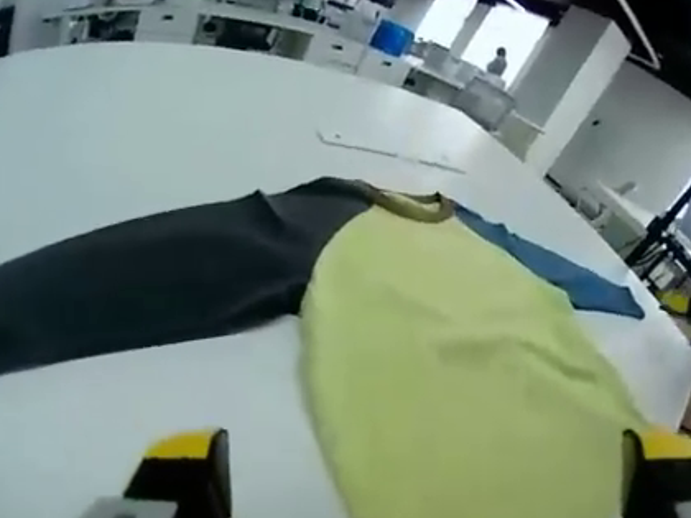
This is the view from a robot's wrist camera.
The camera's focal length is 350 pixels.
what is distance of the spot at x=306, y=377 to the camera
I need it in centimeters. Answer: Somewhere near 20.9 centimeters.
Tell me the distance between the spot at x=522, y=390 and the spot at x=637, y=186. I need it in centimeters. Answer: It's about 514.2 centimeters.
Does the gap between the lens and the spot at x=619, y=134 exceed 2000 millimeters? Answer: Yes.
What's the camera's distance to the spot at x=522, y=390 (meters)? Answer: 0.248 meters, roughly.
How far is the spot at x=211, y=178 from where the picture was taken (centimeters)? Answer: Depth: 33.8 centimeters.
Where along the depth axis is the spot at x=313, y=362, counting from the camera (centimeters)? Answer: Close to 21.5 centimeters.
